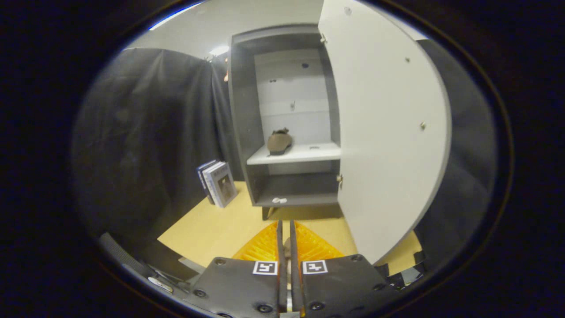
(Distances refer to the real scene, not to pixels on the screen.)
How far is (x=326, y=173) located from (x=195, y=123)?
883 mm

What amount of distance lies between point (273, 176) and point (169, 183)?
620 mm

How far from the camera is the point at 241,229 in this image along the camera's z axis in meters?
0.563

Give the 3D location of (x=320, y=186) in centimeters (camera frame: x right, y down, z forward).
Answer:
(15.9, 11.3, 64.7)

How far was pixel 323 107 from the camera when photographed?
61.6cm

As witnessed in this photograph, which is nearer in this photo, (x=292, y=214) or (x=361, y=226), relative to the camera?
(x=361, y=226)

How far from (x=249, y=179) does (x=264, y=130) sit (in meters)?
0.315

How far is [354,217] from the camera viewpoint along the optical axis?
349 millimetres

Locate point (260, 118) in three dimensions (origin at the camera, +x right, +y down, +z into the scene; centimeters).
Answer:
(-12.2, -25.7, 65.8)

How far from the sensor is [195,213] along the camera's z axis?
64.6 centimetres

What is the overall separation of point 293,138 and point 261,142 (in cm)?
15.7

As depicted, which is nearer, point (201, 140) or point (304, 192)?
point (304, 192)

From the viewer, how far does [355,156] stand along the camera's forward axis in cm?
33.6

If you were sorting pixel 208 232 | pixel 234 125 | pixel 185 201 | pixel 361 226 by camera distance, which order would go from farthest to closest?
pixel 185 201 → pixel 208 232 → pixel 234 125 → pixel 361 226

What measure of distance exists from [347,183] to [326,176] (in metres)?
0.334

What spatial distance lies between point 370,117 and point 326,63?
0.448 metres

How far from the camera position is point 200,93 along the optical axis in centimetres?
72.8

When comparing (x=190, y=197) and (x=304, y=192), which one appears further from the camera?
(x=190, y=197)

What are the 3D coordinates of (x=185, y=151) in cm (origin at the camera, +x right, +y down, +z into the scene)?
(-62.8, -9.6, 74.1)

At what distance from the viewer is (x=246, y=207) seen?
71.8 cm

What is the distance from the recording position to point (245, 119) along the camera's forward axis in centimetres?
48.6

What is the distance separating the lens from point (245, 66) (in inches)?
17.87

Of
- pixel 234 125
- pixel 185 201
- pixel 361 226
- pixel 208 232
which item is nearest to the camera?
pixel 361 226
